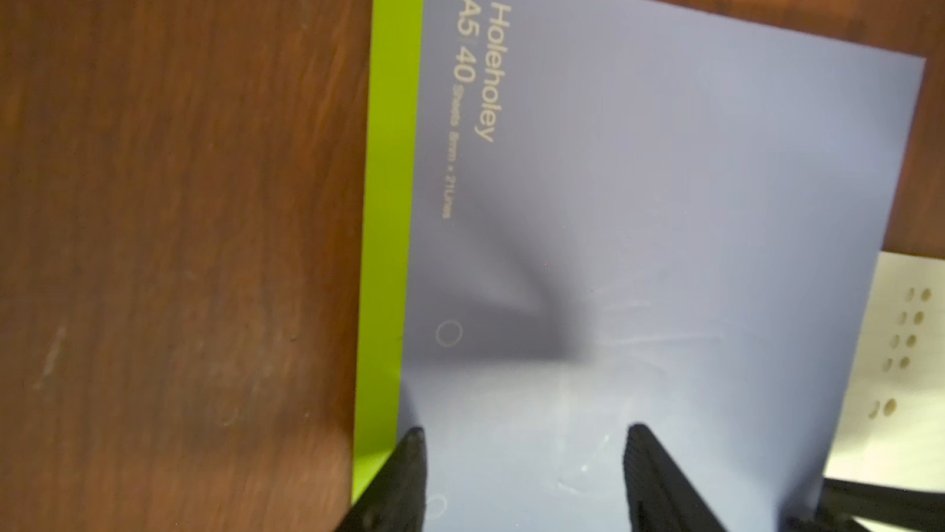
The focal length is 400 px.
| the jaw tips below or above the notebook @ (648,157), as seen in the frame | below |
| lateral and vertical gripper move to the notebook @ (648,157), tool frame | right: 3 cm / up: 5 cm |
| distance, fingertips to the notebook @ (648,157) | 7 cm |
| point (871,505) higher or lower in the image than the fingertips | lower |
